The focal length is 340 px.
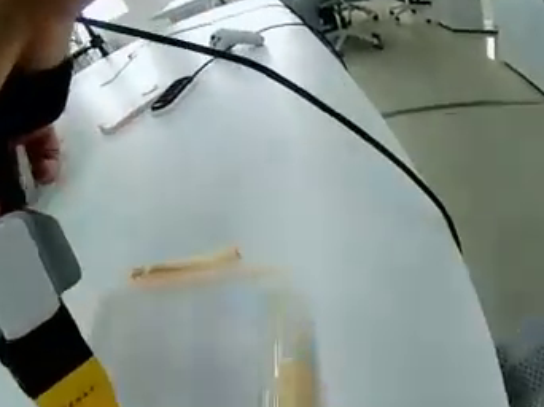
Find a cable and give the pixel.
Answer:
[350, 124]

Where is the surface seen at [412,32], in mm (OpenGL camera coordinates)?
(1360, 1713, -2752)

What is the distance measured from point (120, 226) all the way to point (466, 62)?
2.71 metres

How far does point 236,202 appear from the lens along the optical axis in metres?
0.31

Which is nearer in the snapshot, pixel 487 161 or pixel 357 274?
pixel 357 274

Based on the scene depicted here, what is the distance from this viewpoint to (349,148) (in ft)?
1.06

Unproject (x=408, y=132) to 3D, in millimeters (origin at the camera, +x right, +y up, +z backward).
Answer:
(708, 396, -1645)

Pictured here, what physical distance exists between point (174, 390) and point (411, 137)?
169.0 centimetres

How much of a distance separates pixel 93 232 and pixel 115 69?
992mm

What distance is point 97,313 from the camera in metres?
0.25

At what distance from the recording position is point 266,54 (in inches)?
24.04

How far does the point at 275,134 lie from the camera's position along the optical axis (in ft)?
1.23

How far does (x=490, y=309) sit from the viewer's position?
0.90m

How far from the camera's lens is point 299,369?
0.18 metres

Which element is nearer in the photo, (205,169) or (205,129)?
(205,169)

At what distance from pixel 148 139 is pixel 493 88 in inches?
88.44

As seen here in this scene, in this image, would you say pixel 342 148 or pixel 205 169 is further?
pixel 205 169

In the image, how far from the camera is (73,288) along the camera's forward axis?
0.29m
